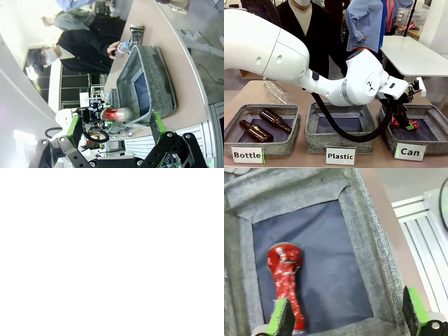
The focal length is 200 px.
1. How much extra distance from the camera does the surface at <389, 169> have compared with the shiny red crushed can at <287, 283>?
110.4 centimeters
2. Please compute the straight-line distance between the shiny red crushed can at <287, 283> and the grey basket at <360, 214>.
15.7 centimeters
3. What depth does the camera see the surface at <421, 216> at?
47.0 centimeters
